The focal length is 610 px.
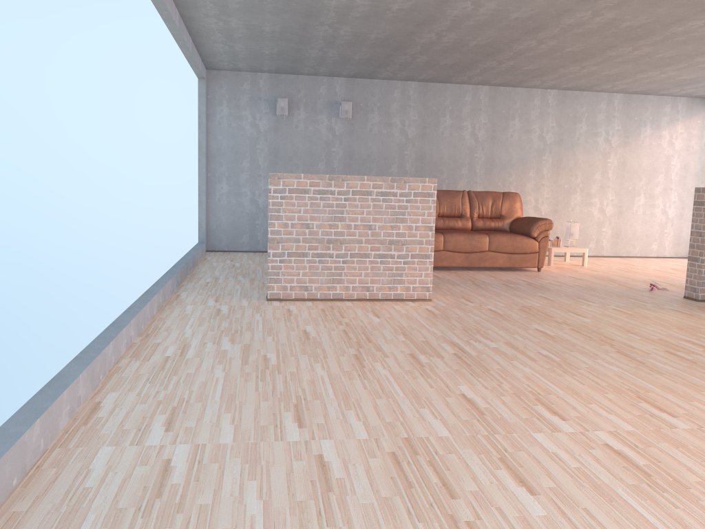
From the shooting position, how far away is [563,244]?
8.65 m

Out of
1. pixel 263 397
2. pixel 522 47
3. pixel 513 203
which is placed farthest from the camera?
pixel 513 203

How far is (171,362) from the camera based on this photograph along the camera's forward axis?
3.27 m

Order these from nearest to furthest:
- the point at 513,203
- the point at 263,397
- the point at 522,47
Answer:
1. the point at 263,397
2. the point at 522,47
3. the point at 513,203

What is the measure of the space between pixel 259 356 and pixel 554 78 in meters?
6.42

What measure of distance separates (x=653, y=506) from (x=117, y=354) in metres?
2.60

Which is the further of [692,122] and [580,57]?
[692,122]

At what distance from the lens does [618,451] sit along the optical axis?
7.60 feet

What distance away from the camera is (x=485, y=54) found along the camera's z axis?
6.82 metres

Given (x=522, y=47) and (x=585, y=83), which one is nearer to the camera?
(x=522, y=47)

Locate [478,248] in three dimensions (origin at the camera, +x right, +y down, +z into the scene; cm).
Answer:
(150, -19, 728)

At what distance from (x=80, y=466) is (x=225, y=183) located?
22.0 feet

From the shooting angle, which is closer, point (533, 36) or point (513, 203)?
point (533, 36)

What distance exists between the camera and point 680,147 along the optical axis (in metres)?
9.40

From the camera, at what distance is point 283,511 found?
1819 millimetres

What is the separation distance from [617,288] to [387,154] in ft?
12.4

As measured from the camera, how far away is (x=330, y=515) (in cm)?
180

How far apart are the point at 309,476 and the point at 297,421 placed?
48 centimetres

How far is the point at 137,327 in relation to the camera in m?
3.80

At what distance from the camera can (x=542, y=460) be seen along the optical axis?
222 cm

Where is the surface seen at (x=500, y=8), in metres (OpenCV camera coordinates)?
(1.23, -2.13, 5.08)

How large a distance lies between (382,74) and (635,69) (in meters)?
3.14

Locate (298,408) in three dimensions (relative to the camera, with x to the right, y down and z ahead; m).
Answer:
(-0.24, 0.63, 2.67)
